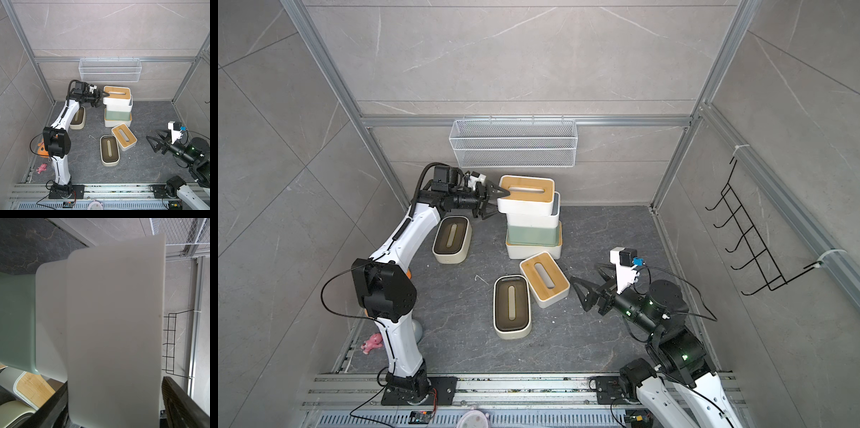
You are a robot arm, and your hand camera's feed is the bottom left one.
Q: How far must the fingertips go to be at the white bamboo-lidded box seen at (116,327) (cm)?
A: 5.1 cm
